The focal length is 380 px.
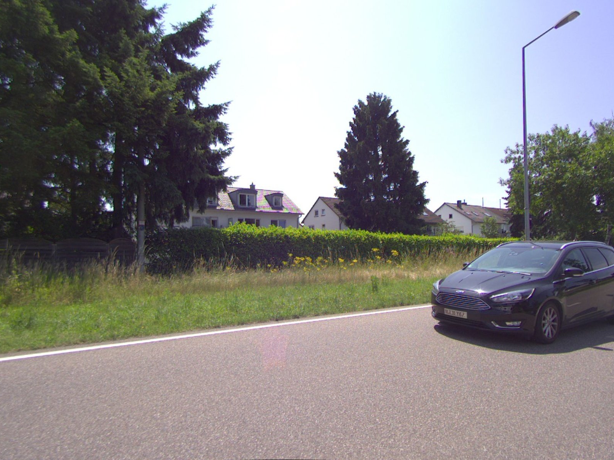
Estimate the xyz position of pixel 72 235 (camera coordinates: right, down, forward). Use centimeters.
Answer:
(-925, 19, 1441)

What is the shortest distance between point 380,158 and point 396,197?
4.22 meters

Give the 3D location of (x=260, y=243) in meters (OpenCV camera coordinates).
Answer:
(-2.32, 0.65, 18.74)

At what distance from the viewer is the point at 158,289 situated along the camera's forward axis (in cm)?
952

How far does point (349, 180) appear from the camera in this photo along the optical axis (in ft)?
115

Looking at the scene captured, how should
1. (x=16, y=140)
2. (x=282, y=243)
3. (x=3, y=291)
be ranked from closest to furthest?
(x=3, y=291), (x=16, y=140), (x=282, y=243)

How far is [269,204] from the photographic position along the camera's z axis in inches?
1995

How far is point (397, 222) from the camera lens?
32.4 metres

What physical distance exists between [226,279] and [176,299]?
295 cm

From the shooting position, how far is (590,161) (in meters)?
29.1

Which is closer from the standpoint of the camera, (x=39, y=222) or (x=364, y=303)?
(x=364, y=303)

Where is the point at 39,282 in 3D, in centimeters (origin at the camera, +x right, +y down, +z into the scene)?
(-644, 121, 874)

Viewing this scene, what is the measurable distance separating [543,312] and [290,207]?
153 ft

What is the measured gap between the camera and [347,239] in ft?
71.9

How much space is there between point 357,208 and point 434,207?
5037 cm

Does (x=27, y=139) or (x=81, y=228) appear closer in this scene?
(x=27, y=139)

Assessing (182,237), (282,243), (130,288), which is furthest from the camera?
(282,243)

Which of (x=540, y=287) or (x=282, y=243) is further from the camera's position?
(x=282, y=243)

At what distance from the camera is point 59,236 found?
47.2ft

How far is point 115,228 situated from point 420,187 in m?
25.7

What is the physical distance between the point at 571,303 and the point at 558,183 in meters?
27.0

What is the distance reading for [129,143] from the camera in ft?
46.1

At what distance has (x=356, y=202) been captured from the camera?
34981mm
